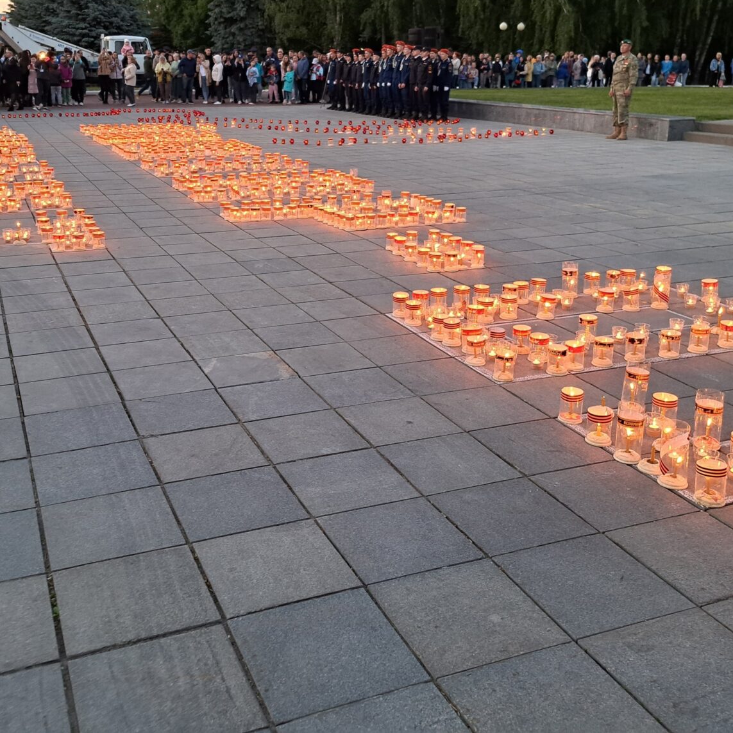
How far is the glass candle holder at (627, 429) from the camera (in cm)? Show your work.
Edges: (633, 403), (626, 463)
Real size ≈ 26.2 cm
Size in pixels = sqrt((633 - 626)^2 + (463 - 403)^2) = 60 px
Focal length ≈ 860 px
Depth = focal length * real size / size in pixels = 860 * 26.2 / 60 = 375.5 cm
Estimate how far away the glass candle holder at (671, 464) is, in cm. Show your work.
Edges: (678, 433), (676, 489)
Real size ≈ 23.0 cm
Size in pixels = sqrt((678 - 676)^2 + (489 - 433)^2) = 56 px
Depth = focal length * real size / size in pixels = 860 * 23.0 / 56 = 353.2 cm
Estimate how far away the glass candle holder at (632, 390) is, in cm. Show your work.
Edges: (636, 364), (632, 411)
Real size ≈ 22.5 cm
Size in pixels = sqrt((636 - 632)^2 + (411 - 364)^2) = 47 px
Depth = focal length * real size / size in pixels = 860 * 22.5 / 47 = 411.7 cm
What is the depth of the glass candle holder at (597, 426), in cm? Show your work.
Edges: (602, 404), (599, 446)
Real size ≈ 18.8 cm
Size in pixels = sqrt((602 - 599)^2 + (446 - 404)^2) = 42 px
Depth = focal length * real size / size in pixels = 860 * 18.8 / 42 = 385.0 cm
